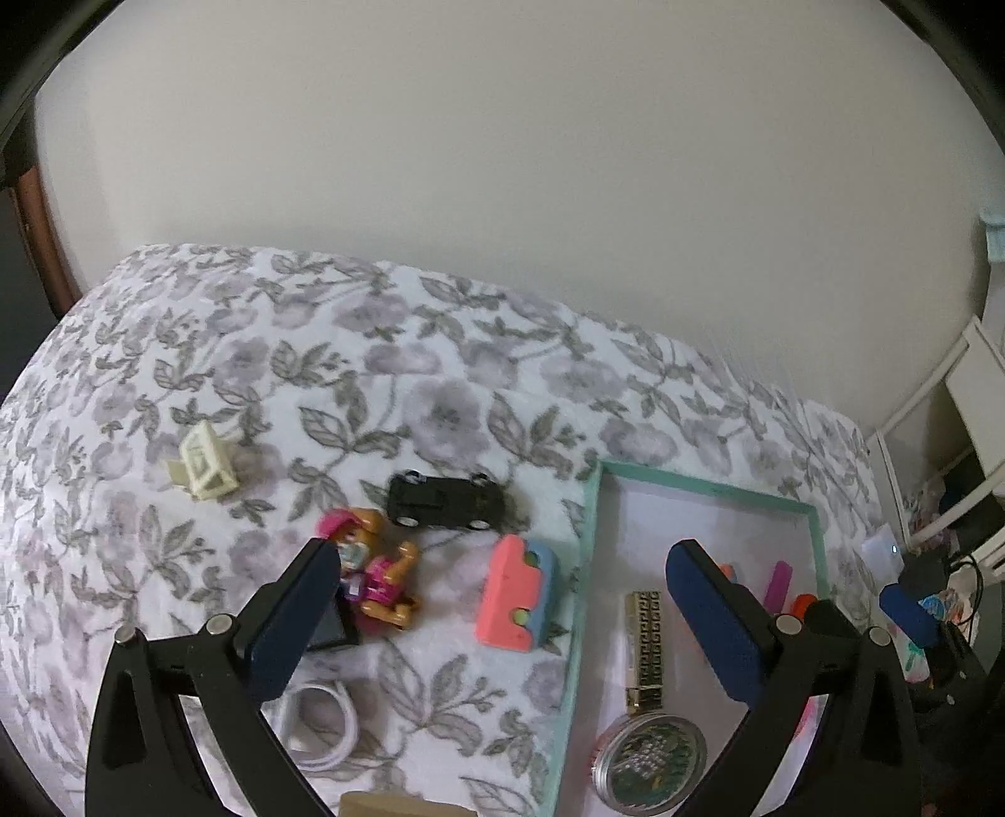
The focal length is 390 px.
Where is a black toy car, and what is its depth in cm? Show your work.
Pixel: (446, 501)
Endpoints: (384, 499), (507, 502)
Apparent span = sqrt((507 - 384)^2 + (502 - 499)^2) = 123 px
True span ≈ 7.7 cm
Depth = focal length * true span / apparent span = 390 * 7.7 / 123 = 24.4 cm
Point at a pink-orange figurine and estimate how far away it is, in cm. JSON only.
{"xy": [374, 575], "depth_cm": 19.8}
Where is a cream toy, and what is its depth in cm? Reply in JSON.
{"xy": [205, 462], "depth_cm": 21.3}
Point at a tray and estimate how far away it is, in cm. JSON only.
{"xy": [581, 566], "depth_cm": 22.5}
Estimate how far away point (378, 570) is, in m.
0.200
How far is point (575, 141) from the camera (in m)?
0.282
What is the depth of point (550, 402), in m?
0.309
